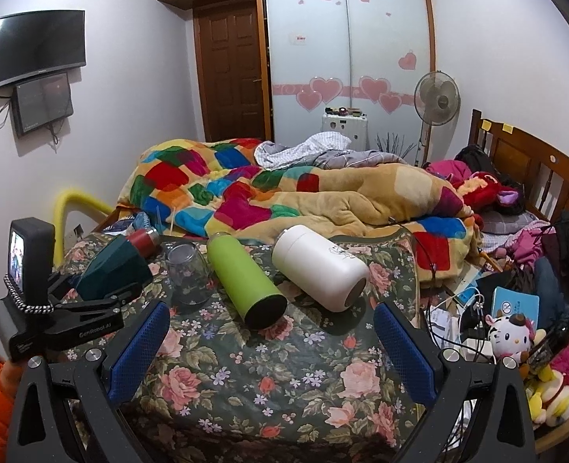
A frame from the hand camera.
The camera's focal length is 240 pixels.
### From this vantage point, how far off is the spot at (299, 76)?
1.805 m.

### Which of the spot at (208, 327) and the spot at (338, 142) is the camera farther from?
The spot at (338, 142).

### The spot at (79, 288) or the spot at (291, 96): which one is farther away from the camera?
The spot at (291, 96).

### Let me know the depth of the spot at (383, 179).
0.676 m.

